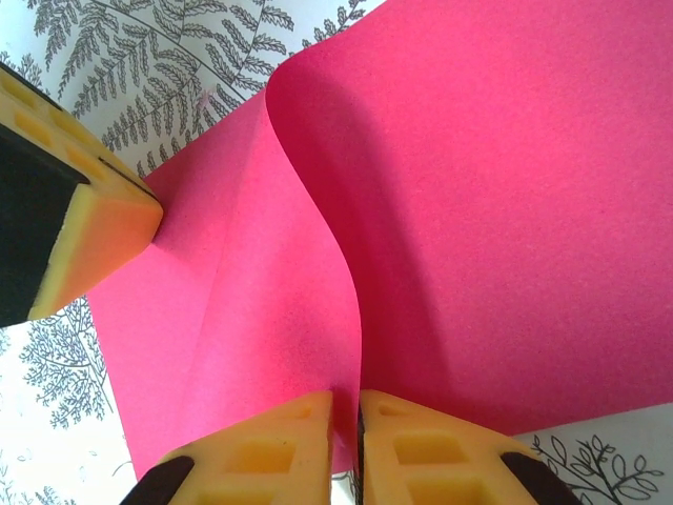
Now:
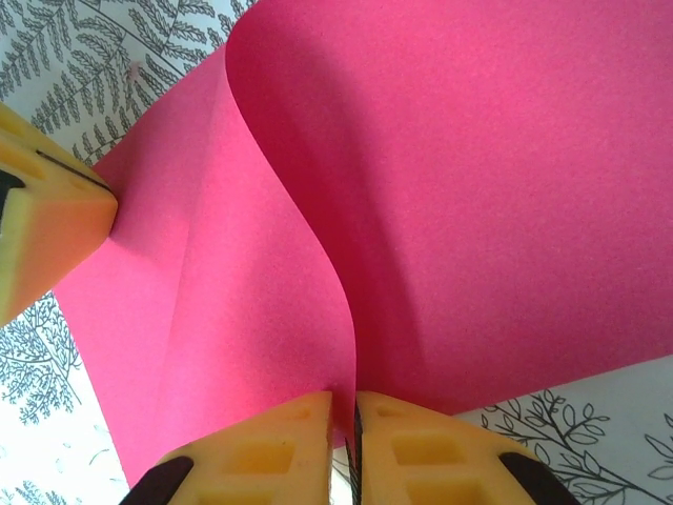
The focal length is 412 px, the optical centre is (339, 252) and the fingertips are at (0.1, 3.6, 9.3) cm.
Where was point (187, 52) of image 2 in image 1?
[256, 84]
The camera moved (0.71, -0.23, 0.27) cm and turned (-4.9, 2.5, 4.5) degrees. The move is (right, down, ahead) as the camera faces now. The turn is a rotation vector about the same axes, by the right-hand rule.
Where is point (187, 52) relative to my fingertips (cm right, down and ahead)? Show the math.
Match in image 1: (256, 84)
Lens distortion: small
With the camera's turn undone = (256, 84) rotated by (4.9, -2.5, -4.5) degrees = (218, 47)
Disparity in x = 218 - 187 = 31 px
Pixels from centre = 218 - 339 = -121 px
Depth = (focal length * move right - pixels from centre * move ahead) / disparity = (412 * 0.71 - (-121) * 0.27) / 31 = (292.52 - (-32.67)) / 31 = 325.19 / 31 = 10.5 cm
Right of the camera = (x - centre x) * depth / focal length = (187 - 339) * 10.5 / 412 = -3.9 cm
Down from the camera = (y - centre y) * depth / focal length = (52 - 252) * 10.5 / 412 = -5.1 cm
From the fingertips = (right, down, depth) - fingertips = (-3.9, -5.1, 10.5) - (0.1, 3.6, 9.3) = (-4.0, -8.7, 1.2) cm
Between the fingers? no
